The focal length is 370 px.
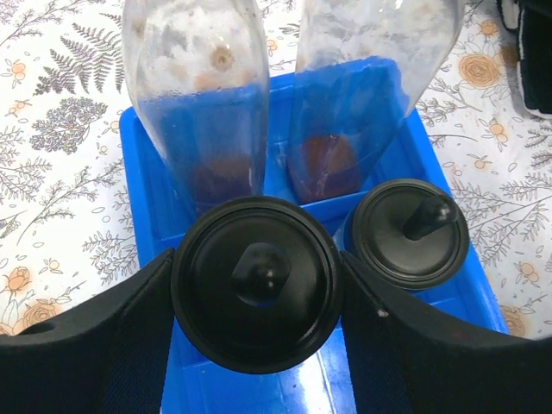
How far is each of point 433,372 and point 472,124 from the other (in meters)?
0.342

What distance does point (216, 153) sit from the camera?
6.52 inches

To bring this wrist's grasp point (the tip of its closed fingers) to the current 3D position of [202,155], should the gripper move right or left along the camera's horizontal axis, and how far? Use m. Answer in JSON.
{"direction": "left", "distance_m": 0.027}

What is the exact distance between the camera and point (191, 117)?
5.46 inches

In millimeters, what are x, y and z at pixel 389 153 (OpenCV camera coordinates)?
(86, -40, 285)

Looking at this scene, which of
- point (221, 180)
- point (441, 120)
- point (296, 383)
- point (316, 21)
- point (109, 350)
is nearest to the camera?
point (109, 350)

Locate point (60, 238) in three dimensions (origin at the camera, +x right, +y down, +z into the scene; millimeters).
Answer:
(-181, 26, 305)

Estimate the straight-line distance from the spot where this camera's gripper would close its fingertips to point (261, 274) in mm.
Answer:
42

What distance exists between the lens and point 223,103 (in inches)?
5.39

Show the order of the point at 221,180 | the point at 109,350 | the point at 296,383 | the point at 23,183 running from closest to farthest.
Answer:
the point at 109,350, the point at 221,180, the point at 296,383, the point at 23,183

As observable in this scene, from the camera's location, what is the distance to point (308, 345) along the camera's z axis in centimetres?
12.8

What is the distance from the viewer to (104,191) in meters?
0.319

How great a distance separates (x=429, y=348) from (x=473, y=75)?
1.239 ft

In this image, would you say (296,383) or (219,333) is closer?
(219,333)

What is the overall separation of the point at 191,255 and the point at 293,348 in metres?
0.048

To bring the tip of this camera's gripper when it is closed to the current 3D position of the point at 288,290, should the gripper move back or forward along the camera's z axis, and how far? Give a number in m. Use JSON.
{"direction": "back", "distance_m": 0.022}

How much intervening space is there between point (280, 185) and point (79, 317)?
0.247 metres

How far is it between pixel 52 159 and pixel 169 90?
0.259 m

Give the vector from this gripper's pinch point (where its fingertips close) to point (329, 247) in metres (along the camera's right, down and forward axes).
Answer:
(0.025, -0.006, -0.016)

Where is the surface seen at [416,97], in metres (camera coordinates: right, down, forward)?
(0.068, -0.053, 0.183)

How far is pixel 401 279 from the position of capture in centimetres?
19.1

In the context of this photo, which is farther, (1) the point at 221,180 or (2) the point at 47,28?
(2) the point at 47,28

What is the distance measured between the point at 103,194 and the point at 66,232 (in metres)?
0.043

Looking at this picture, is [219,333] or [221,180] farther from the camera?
[221,180]

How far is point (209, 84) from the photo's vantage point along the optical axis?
12.8 centimetres

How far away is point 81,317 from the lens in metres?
0.080

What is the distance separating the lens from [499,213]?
1.064 feet
